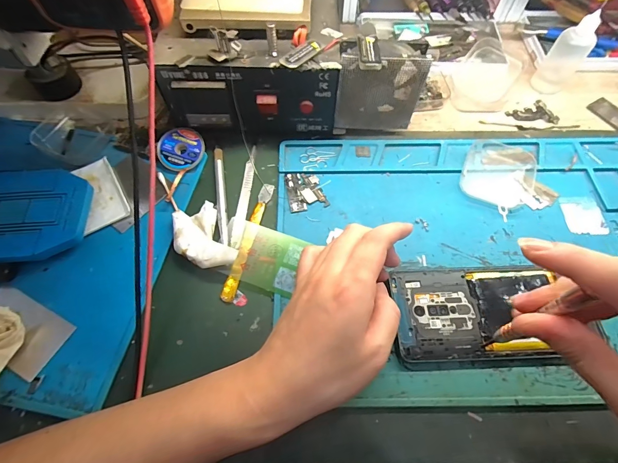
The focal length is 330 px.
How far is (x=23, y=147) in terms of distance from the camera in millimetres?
324

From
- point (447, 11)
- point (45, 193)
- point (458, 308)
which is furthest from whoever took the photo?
point (447, 11)

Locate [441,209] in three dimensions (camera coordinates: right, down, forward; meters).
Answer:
(0.125, -0.021, 0.311)

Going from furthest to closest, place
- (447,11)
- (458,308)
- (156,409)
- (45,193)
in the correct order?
(447,11) > (45,193) > (458,308) > (156,409)

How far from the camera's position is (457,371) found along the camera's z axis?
24.6cm

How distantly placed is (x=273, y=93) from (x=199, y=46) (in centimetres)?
7.3

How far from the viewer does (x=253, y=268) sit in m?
0.282

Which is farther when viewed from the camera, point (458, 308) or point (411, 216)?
point (411, 216)

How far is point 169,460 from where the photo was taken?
177 millimetres

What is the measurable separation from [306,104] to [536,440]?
317 mm

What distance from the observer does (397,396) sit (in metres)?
0.238

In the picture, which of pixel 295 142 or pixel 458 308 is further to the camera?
pixel 295 142

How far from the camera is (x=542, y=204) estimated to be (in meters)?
0.311

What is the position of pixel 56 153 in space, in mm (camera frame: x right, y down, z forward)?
(-244, -76, 319)

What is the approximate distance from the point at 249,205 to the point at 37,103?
0.830 feet

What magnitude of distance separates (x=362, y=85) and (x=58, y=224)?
291 mm

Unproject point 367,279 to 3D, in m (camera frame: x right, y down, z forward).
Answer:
(0.037, 0.030, 0.208)

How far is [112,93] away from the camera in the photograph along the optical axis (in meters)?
0.345

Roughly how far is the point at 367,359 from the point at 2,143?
40.2cm

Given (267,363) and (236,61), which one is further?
(236,61)

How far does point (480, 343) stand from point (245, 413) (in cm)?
17.6

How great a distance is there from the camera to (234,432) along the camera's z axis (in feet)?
0.610

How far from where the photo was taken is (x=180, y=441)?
0.180m
